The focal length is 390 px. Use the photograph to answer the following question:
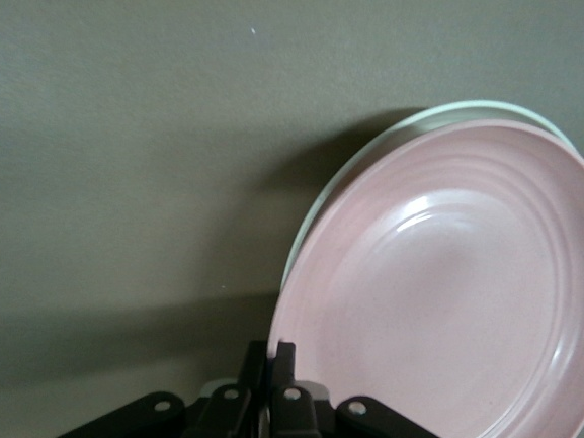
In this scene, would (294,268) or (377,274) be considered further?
(377,274)

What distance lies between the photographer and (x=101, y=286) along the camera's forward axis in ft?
0.571

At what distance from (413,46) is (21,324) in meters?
0.218

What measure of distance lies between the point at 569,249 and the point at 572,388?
73 millimetres

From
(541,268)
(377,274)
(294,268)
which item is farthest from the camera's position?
(541,268)

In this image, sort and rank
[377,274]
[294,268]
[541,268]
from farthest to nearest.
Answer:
[541,268], [377,274], [294,268]

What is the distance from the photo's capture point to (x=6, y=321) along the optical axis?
0.166m

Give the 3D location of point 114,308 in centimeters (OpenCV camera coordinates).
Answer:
(-8.1, 4.1, 17.7)

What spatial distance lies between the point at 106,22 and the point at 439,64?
150mm

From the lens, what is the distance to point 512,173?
0.548 ft

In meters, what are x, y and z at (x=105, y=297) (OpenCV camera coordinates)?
(-0.084, 0.036, 0.175)

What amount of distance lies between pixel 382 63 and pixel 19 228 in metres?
0.174

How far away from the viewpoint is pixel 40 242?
0.536 ft

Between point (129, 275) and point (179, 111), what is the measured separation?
0.076m

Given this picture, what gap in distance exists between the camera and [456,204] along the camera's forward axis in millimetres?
171

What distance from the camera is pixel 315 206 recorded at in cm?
18.5

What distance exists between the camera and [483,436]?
19.3cm

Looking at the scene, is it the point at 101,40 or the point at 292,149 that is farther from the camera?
the point at 292,149

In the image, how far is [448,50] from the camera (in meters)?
0.194

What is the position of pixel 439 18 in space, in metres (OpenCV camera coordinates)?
(0.071, -0.096, 0.189)

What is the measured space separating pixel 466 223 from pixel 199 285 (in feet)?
0.414

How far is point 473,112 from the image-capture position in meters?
0.204

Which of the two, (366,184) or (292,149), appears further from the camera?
(292,149)
